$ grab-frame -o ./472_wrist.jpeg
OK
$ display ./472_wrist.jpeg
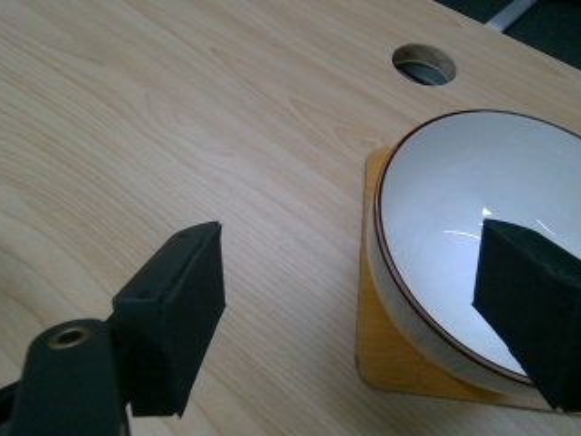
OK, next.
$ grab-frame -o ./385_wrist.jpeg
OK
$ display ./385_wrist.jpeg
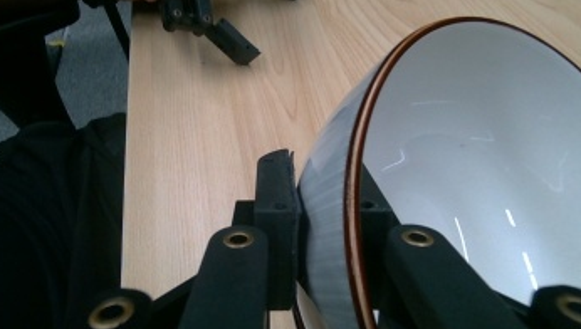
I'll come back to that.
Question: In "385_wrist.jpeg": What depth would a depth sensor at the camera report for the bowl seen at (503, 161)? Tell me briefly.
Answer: 16.9 cm, roughly.

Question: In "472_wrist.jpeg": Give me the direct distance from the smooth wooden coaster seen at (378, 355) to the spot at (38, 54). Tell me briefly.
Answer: Around 28.7 cm, point to point.

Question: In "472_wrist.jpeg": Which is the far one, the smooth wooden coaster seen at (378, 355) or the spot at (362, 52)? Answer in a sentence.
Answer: The spot at (362, 52) is farther.

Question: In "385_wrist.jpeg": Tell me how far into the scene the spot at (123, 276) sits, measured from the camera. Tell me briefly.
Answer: Looks like 21.3 cm.

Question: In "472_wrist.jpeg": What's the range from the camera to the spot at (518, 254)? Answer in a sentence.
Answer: The camera is 8.0 cm from the spot at (518, 254).

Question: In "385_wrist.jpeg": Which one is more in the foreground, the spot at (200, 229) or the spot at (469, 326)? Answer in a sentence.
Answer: That's the spot at (469, 326).

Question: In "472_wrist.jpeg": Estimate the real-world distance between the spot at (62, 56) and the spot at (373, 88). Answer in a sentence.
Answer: That's roughly 21.2 cm.

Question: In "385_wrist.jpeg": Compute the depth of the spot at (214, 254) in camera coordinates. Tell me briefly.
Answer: Estimated at 6.7 cm.

